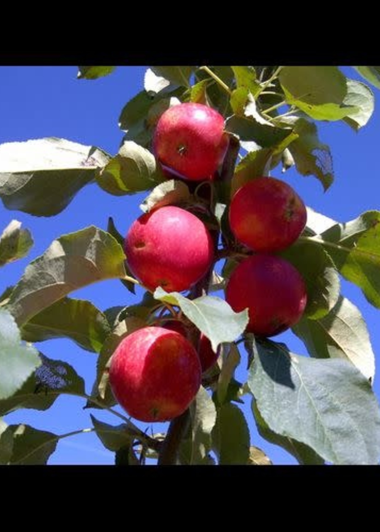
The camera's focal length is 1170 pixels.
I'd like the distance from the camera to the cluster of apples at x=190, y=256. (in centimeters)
The cluster of apples at x=190, y=256 appears at a camera distance of 90.1 centimeters.
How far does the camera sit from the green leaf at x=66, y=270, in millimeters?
Seen from the camera, the green leaf at x=66, y=270 lies at a depth of 907 millimeters.
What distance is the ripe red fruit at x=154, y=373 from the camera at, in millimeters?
From where the picture was taken, the ripe red fruit at x=154, y=373 is about 865 millimeters away.
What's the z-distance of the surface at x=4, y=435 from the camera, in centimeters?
The z-distance from the camera to the surface at x=4, y=435 is 98.8 centimeters.
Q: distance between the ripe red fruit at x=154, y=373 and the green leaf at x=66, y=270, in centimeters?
Going straight from the ripe red fruit at x=154, y=373 to the green leaf at x=66, y=270 covers 11.2 centimeters.
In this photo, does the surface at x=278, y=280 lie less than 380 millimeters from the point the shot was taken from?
no
